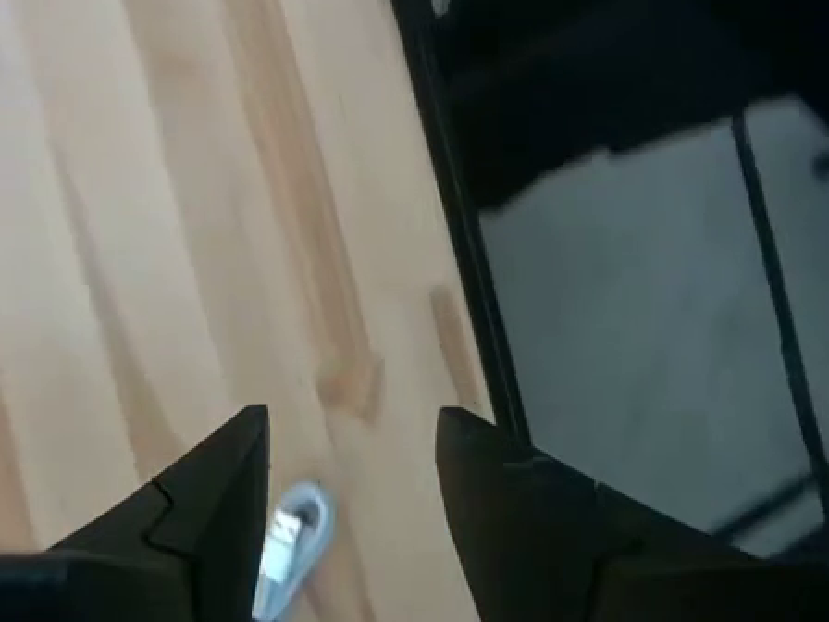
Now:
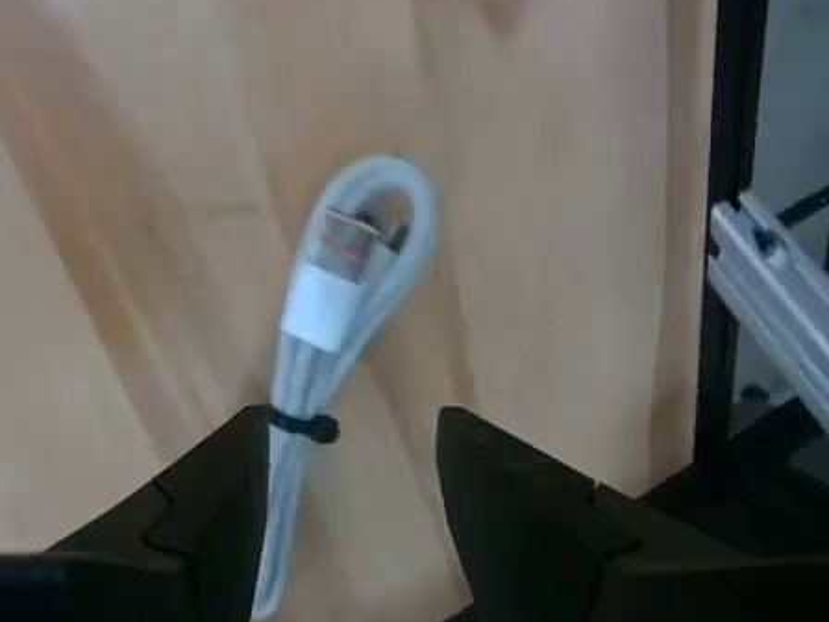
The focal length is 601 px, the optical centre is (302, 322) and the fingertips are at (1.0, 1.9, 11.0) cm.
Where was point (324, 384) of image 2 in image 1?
[279, 600]
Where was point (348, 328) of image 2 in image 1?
[290, 568]
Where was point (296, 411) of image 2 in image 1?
[264, 619]
